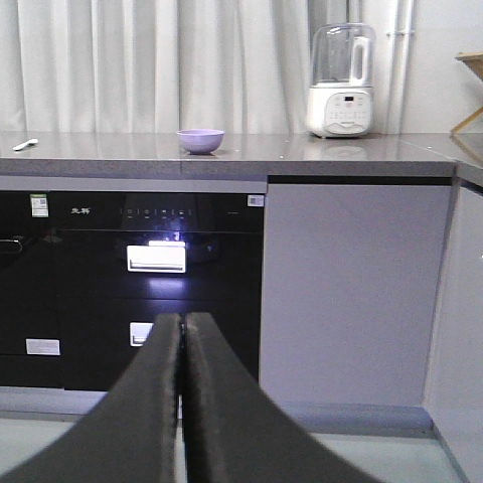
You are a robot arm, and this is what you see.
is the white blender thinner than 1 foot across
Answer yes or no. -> Yes.
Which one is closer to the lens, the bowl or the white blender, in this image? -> The bowl.
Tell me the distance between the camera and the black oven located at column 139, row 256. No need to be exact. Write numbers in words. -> Five feet.
